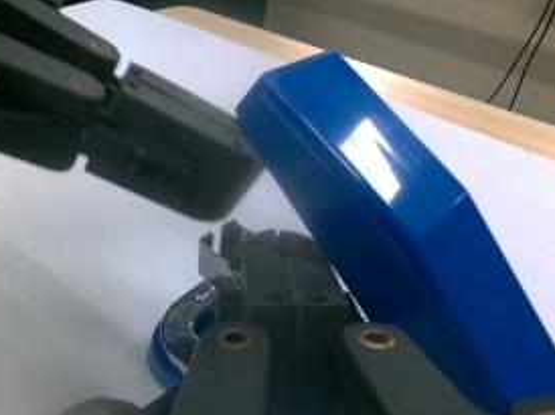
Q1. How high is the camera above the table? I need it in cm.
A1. It's 12.7 cm up.

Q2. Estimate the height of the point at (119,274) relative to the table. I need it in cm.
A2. Its height is 0.0 cm.

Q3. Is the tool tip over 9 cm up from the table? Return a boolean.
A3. False.

